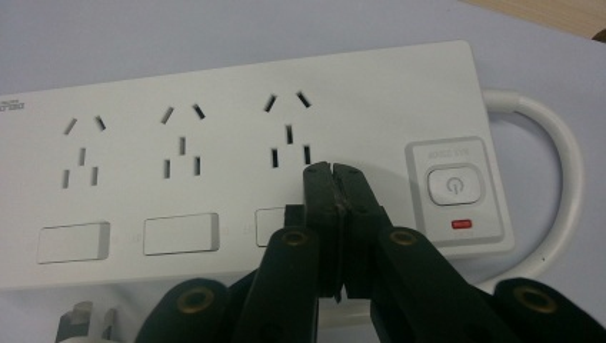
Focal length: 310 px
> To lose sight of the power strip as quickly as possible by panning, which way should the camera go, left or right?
Right.
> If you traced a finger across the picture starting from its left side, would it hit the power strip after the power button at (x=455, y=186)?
No.
